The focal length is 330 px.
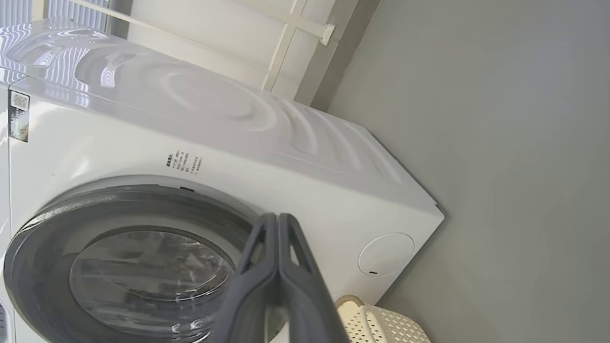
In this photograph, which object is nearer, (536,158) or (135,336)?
(536,158)

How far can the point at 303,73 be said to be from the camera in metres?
1.184

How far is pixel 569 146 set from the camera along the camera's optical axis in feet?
1.473

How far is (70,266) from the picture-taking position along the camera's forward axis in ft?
1.545

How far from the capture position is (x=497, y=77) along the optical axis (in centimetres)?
58.4

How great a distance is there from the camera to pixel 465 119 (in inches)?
24.67

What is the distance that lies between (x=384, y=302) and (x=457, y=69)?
1.602 feet

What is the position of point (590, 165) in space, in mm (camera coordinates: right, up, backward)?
(344, 7, -421)

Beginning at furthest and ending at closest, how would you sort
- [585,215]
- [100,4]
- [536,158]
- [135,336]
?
[100,4]
[135,336]
[536,158]
[585,215]

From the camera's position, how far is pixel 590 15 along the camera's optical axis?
0.462m

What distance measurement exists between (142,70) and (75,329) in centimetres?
47.2

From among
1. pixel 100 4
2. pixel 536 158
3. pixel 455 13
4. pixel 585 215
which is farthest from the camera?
pixel 100 4

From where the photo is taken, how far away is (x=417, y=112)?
760 mm

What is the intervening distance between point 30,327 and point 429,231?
2.272ft

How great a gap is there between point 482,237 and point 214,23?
94.8 centimetres

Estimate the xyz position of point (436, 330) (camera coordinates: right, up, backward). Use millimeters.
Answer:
(215, -262, -559)

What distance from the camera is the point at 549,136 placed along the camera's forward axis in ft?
1.564

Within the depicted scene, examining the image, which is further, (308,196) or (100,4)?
(100,4)

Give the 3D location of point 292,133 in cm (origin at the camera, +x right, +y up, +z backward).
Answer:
(-2.1, 6.7, -57.2)

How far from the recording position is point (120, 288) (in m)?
0.553

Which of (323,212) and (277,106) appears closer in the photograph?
(323,212)

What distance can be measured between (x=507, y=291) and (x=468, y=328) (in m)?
0.084

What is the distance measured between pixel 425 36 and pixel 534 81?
351mm
